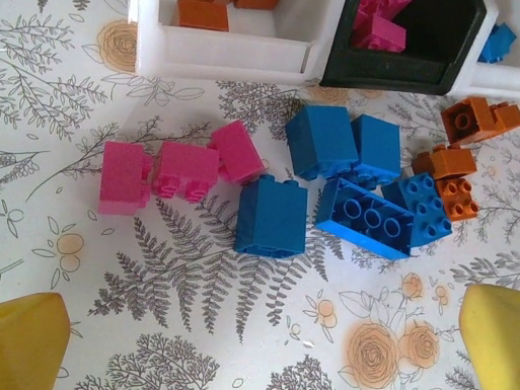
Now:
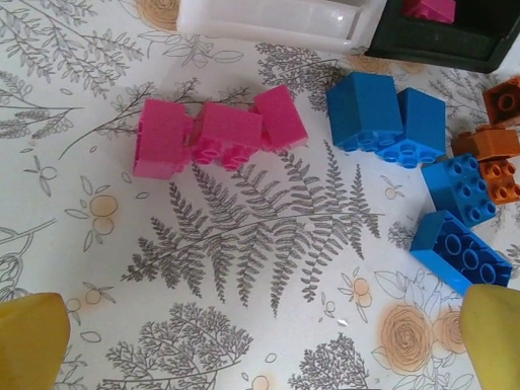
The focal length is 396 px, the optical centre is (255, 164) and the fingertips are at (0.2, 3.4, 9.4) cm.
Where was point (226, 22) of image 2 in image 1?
[182, 64]
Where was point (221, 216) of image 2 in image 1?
[185, 247]
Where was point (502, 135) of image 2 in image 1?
[456, 154]
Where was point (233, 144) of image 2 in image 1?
[191, 179]
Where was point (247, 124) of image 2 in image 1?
[204, 160]
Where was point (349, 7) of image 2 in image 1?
[299, 43]
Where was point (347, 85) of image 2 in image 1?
[302, 117]
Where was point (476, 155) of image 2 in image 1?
[433, 174]
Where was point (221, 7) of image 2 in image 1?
[175, 51]
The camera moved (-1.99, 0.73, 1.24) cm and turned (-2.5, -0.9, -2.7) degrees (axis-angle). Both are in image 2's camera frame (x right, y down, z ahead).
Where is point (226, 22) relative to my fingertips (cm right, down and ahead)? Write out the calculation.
In image 1: (182, 64)
Lens distortion: small
Without the rotation = (182, 64) rotated by (2.5, 0.9, 2.7) degrees = (193, 42)
Parallax in x = 193 - 226 = -33 px
Pixels from centre = 193 - 255 = -62 px
Depth = (focal length * move right - pixels from centre * move ahead) / parallax = (396 * (-1.99) - (-62) * 1.24) / (-33) = (-788.04 - (-76.88)) / (-33) = -711.16 / (-33) = 21.6 cm
Right of the camera = (x - centre x) * depth / focal length = (226 - 255) * 21.6 / 396 = -1.6 cm
Down from the camera = (y - centre y) * depth / focal length = (22 - 164) * 21.6 / 396 = -7.7 cm
Offset = (right, down, depth) - fingertips = (-1.6, -7.7, 21.6) - (0.2, 3.4, 9.4) = (-1.8, -11.1, 12.2) cm
Between the fingers? no
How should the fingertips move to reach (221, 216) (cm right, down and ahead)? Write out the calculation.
In image 1: (185, 247)
Lens distortion: small
Without the rotation = (185, 247) rotated by (2.5, 0.9, 2.7) degrees = (189, 226)
Parallax in x = 189 - 221 = -32 px
Pixels from centre = 189 - 255 = -66 px
Depth = (focal length * move right - pixels from centre * move ahead) / parallax = (396 * (-1.99) - (-66) * 1.24) / (-32) = (-788.04 - (-81.84)) / (-32) = -706.2 / (-32) = 22.1 cm
Right of the camera = (x - centre x) * depth / focal length = (221 - 255) * 22.1 / 396 = -1.9 cm
Down from the camera = (y - centre y) * depth / focal length = (216 - 164) * 22.1 / 396 = 2.9 cm
Offset = (right, down, depth) - fingertips = (-1.9, 2.9, 22.1) - (0.2, 3.4, 9.4) = (-2.1, -0.5, 12.7) cm
Between the fingers? no
